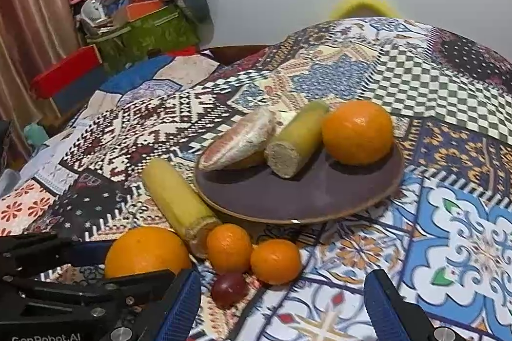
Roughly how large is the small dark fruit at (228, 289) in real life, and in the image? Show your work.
Physical span ≈ 2.1 cm
Edge pixels: (221, 274), (235, 303)
Apparent span = √((235 - 221)² + (303 - 274)²) = 32 px
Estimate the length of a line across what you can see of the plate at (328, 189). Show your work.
Physical span ≈ 16.1 cm
Edge pixels: (206, 201), (402, 172)
Apparent span = √((402 - 206)² + (201 - 172)²) = 198 px
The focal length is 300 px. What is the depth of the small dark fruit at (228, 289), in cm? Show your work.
Distance = focal length · physical span / apparent span = 300 · 2.1 / 32 = 19.7 cm
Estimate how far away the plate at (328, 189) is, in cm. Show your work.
Distance = focal length · physical span / apparent span = 300 · 16.1 / 198 = 24.4 cm
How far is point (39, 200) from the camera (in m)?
0.326
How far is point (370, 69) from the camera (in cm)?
42.6
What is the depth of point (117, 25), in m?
1.231
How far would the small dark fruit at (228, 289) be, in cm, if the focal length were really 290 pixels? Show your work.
Distance = focal length · physical span / apparent span = 290 · 2.1 / 32 = 19.0 cm
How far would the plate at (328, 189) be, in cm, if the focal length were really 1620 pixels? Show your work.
Distance = focal length · physical span / apparent span = 1620 · 16.1 / 198 = 131.7 cm
